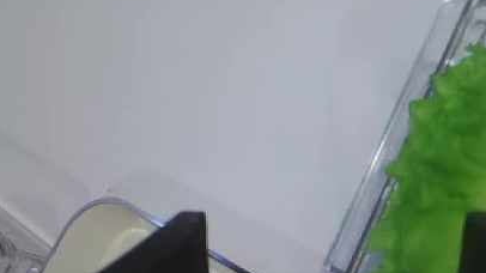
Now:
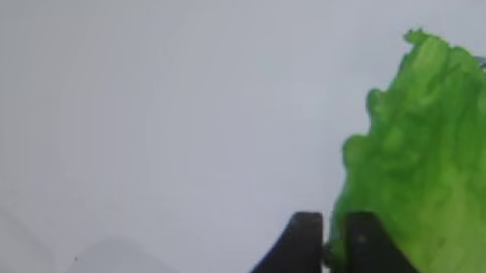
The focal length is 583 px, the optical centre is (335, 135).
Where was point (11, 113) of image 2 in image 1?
[35, 63]
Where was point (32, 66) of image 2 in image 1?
[53, 19]
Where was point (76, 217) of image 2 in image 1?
[106, 153]
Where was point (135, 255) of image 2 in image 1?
[167, 182]
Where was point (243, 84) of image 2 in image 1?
[260, 24]
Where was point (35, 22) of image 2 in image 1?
out of view
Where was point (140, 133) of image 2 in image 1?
[164, 74]
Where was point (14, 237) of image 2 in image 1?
[48, 175]
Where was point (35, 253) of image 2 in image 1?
[69, 187]
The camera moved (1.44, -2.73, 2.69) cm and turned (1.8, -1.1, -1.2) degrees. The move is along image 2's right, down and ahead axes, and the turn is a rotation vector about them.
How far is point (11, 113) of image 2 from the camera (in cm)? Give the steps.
In image 1: (35, 63)
Lens distortion: small
With the camera's turn undone = (35, 63) rotated by (-1.8, 1.1, 1.2) degrees = (51, 76)
Shift in x = 51 - 11 = 40 px
Pixels from centre = 51 - 335 = -284 px
Depth = (focal length × move right - pixels from centre × move ahead) / shift = (583 × 1.44 - (-284) × 2.69) / 40 = (839.52 - (-763.96)) / 40 = 1603.48 / 40 = 40.1 cm
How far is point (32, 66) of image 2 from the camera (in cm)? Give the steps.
In image 1: (53, 19)
Lens distortion: small
With the camera's turn undone = (53, 19) rotated by (-1.8, 1.1, 1.2) degrees = (71, 33)
Shift in x = 71 - 32 = 39 px
Pixels from centre = 71 - 335 = -264 px
Depth = (focal length × move right - pixels from centre × move ahead) / shift = (583 × 1.44 - (-264) × 2.69) / 39 = (839.52 - (-710.16)) / 39 = 1549.68 / 39 = 39.7 cm
